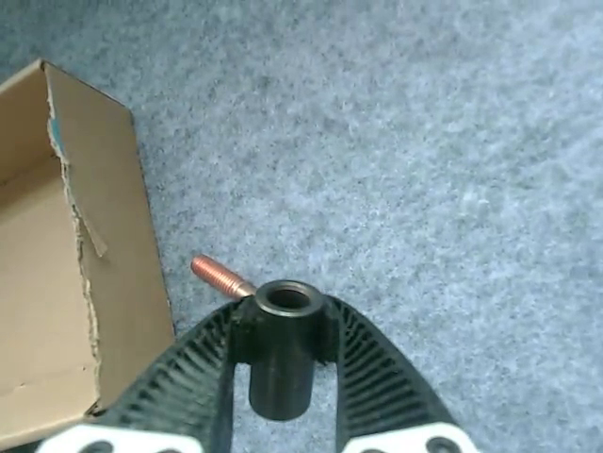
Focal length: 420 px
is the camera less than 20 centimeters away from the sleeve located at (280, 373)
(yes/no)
yes
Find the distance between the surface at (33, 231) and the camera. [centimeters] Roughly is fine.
roughly 25 centimeters
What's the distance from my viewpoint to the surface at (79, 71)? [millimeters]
roughly 254 millimeters
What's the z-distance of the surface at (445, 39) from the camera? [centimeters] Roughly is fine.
roughly 17 centimeters
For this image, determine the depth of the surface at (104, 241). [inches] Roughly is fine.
roughly 7 inches
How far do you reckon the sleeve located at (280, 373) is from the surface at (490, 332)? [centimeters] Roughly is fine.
roughly 8 centimeters
